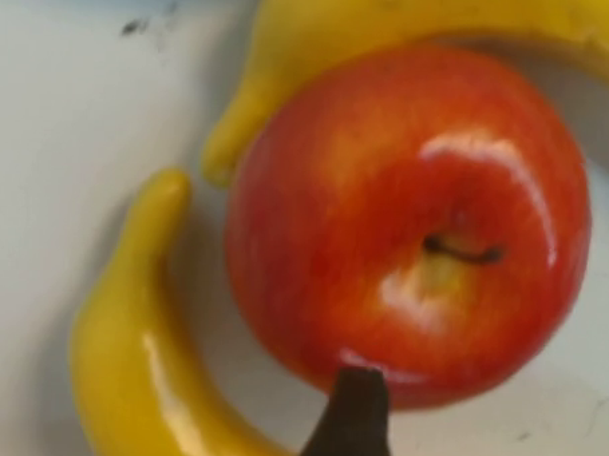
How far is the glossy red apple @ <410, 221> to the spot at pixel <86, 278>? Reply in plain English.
The actual distance between the glossy red apple @ <410, 221> and the spot at pixel <86, 278> is close to 11.3cm.
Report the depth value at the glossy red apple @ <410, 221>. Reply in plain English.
Along the camera's viewing axis, the glossy red apple @ <410, 221> is 15.1cm out.
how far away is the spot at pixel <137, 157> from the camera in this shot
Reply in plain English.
The spot at pixel <137, 157> has a depth from the camera of 22.4cm.
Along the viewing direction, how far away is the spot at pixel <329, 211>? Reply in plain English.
The spot at pixel <329, 211> is at a depth of 15.0cm.
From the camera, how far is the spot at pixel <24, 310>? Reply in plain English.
Along the camera's viewing axis, the spot at pixel <24, 310> is 23.2cm out.
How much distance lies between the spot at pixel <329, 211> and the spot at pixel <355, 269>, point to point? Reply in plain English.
Measured in 3D, the distance from the spot at pixel <329, 211> to the spot at pixel <355, 269> is 1.2cm.
